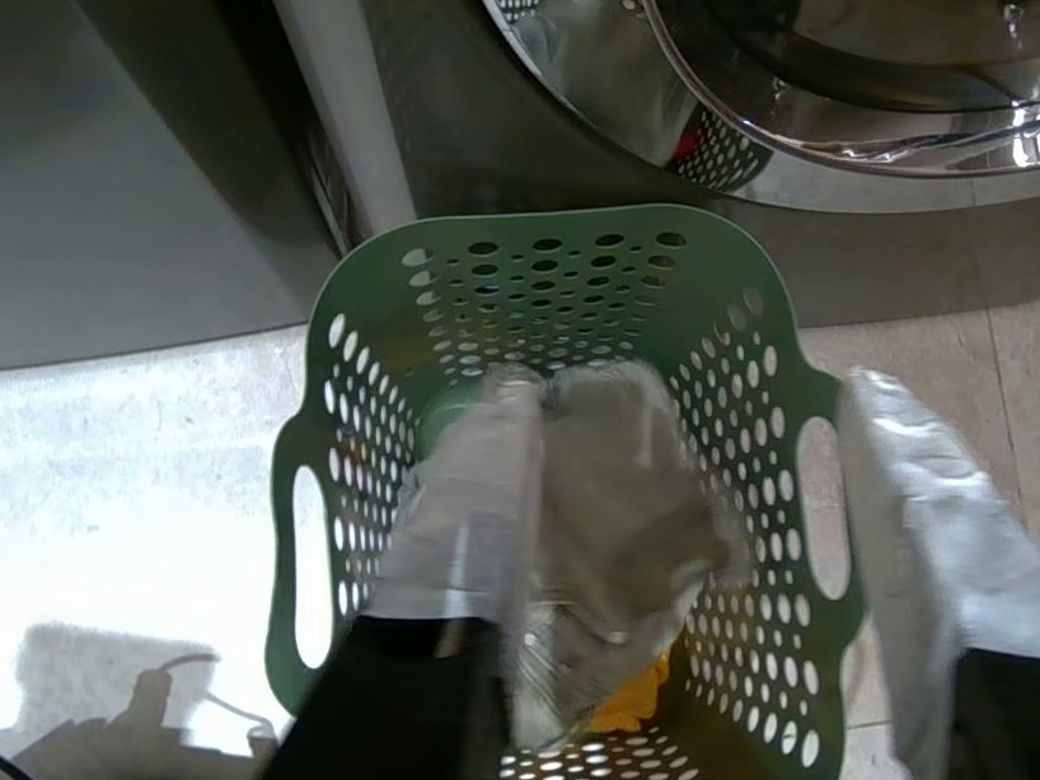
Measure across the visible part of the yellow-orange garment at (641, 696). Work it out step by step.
Physical size ≈ 7.6 cm
Endpoints: (604, 732), (668, 672)
Apparent size = sqrt((668 - 604)^2 + (732 - 672)^2) = 88 px
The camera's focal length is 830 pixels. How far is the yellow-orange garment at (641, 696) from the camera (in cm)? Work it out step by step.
Distance from the camera = focal length * physical size / apparent size = 830 * 7.6 / 88 = 71.7 cm
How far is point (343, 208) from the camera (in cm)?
57.3
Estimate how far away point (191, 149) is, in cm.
46.5
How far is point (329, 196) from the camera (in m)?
0.558
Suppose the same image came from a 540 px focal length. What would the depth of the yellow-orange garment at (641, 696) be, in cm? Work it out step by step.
Distance from the camera = focal length * physical size / apparent size = 540 * 7.6 / 88 = 46.6 cm
